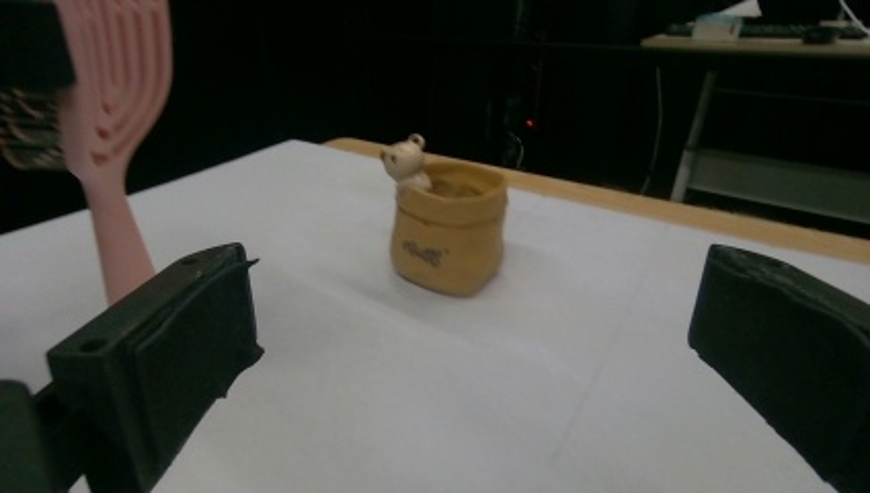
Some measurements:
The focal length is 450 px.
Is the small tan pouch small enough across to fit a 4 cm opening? No.
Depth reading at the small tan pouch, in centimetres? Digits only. 29.4
